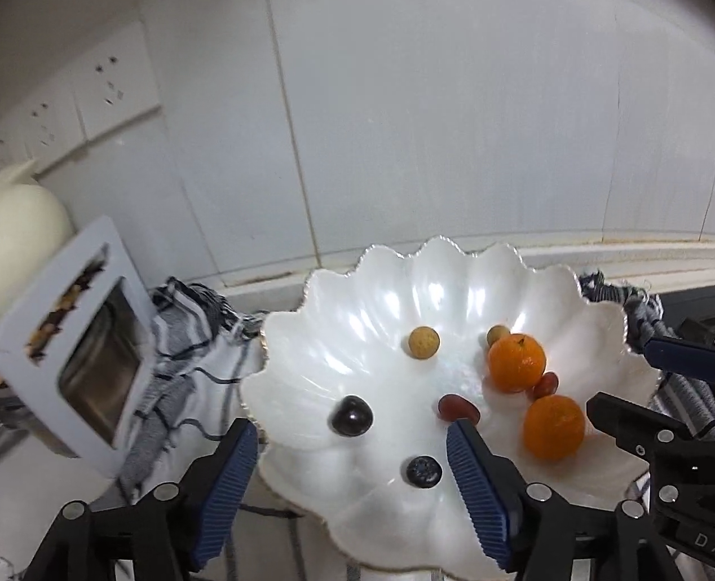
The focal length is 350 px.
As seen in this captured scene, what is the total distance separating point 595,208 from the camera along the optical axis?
0.328 meters

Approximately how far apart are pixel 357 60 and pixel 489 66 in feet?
0.375

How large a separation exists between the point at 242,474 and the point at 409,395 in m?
0.186

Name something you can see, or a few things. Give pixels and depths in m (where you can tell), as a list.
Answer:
- tiled wall (469, 92): 0.259 m
- scalloped bowl (570, 301): 0.261 m
- white holder (74, 340): 0.194 m
- glazed cream teapot (1, 256)

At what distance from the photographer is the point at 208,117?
0.253 m

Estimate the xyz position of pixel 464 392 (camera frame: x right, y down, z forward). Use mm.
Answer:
(84, 78, 253)

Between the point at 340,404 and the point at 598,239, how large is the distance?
14.28 inches

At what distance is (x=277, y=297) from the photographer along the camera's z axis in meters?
0.346

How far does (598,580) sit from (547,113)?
0.351 meters

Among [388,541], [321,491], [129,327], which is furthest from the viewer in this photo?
[129,327]

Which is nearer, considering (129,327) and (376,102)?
(376,102)

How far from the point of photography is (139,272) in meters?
0.329

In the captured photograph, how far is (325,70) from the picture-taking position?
243mm

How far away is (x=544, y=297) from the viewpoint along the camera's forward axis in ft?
0.920

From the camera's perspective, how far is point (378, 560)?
0.114 meters

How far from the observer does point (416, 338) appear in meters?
0.280

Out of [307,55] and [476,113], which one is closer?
[307,55]

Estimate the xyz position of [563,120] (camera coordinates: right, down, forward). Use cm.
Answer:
(20.2, -17.6, 27.0)
